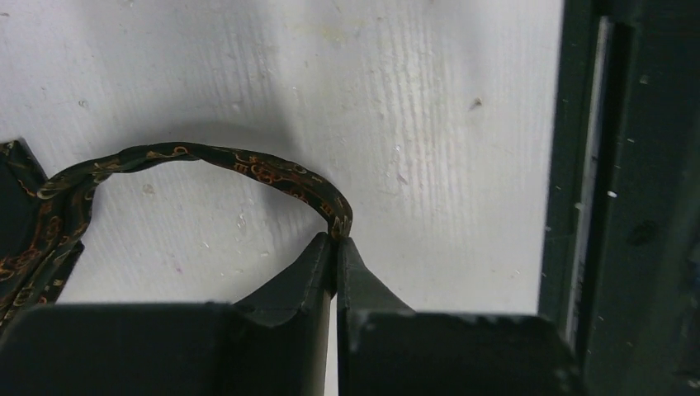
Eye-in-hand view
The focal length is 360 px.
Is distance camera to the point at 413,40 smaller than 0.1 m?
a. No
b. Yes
a
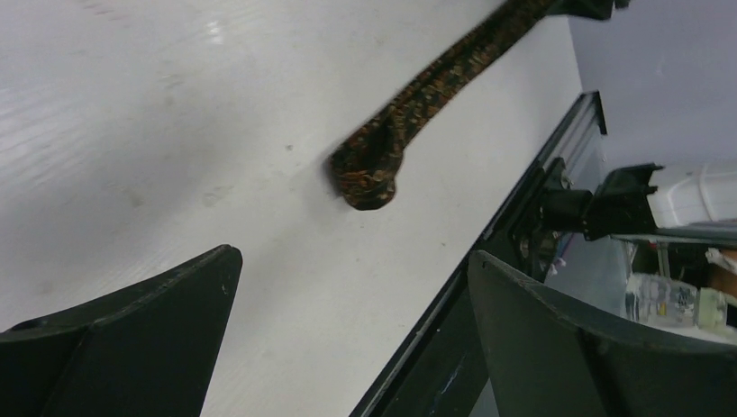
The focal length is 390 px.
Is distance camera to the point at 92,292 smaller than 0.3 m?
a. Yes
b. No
a
